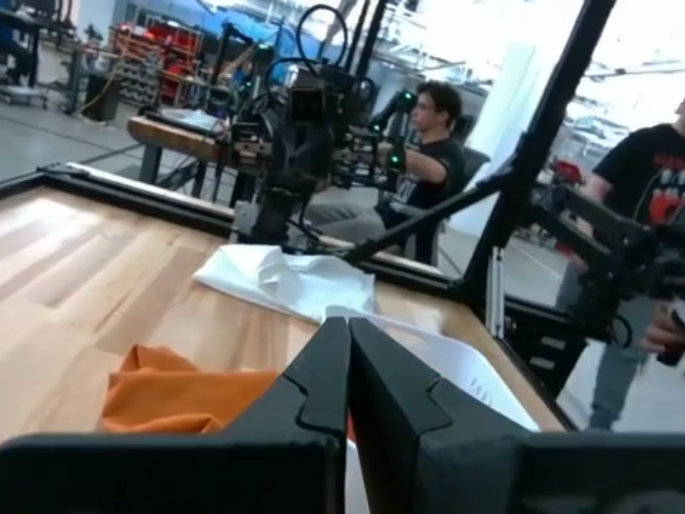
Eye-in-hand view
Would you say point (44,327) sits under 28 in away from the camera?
yes
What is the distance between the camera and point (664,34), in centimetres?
442.5 cm
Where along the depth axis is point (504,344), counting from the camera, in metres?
0.706 m
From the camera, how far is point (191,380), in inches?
13.7 in
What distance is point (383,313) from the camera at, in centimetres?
66.7 cm
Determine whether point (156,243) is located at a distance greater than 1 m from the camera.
no
